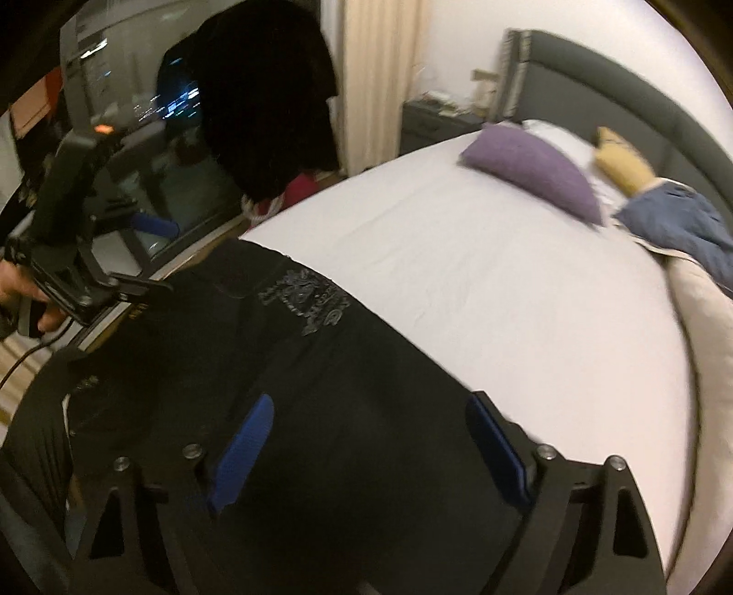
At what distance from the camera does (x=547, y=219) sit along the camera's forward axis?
0.617 m

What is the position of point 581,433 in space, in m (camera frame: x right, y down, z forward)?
(0.330, 0.179, 0.306)

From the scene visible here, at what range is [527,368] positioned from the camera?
372mm

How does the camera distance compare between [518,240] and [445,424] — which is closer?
[445,424]

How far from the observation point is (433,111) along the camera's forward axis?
4.528 feet

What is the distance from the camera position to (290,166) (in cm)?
99.3

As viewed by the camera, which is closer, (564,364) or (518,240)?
(564,364)

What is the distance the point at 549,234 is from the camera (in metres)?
0.578

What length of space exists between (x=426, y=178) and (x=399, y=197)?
0.137 metres

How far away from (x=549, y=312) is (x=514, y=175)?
52.8 centimetres

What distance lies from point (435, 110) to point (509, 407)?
1.788m

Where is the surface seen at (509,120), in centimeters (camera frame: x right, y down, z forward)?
(90.6, -124.6, 127.3)

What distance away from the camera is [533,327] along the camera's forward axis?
416 millimetres

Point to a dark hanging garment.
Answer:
(265, 100)

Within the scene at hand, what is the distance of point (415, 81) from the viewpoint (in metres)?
1.344

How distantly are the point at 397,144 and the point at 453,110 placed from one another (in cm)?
46.0

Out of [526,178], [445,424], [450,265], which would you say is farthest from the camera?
[526,178]

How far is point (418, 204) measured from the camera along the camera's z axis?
592 mm
